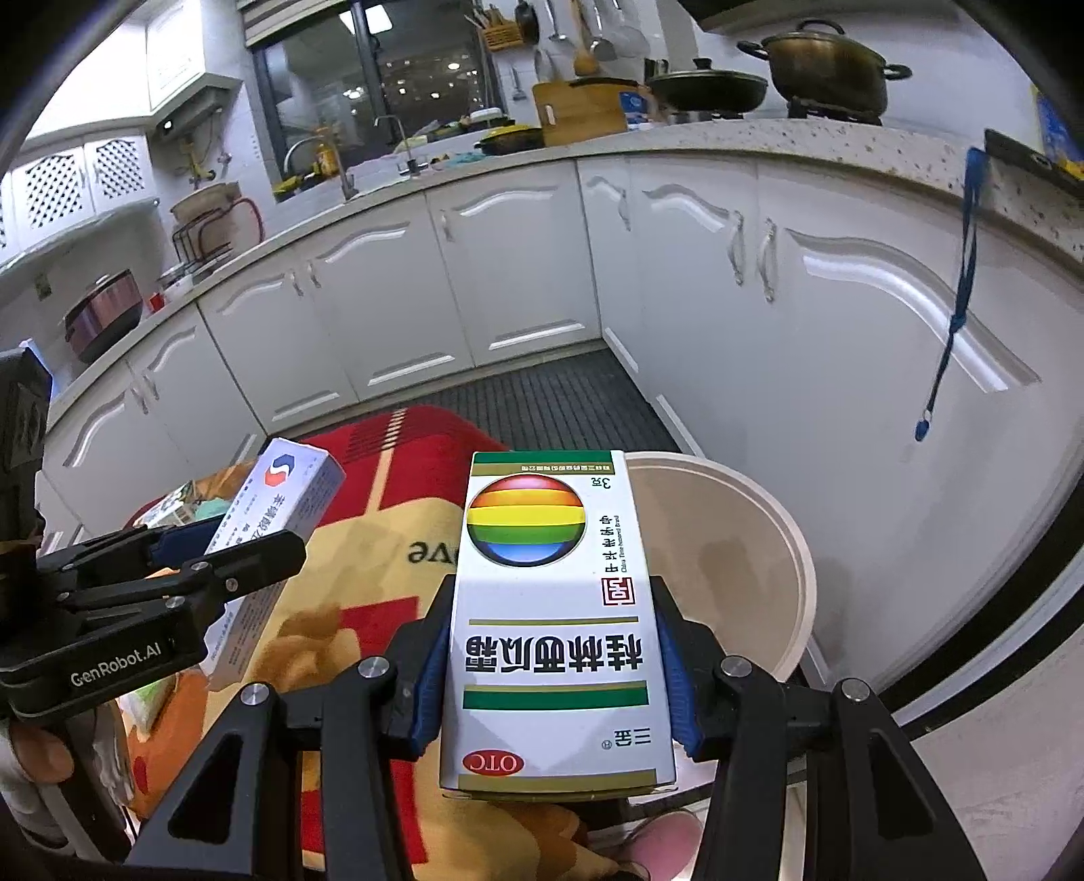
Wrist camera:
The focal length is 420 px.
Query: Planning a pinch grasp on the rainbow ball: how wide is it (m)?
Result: 0.034m.
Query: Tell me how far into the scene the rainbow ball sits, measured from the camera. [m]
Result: 0.118m.
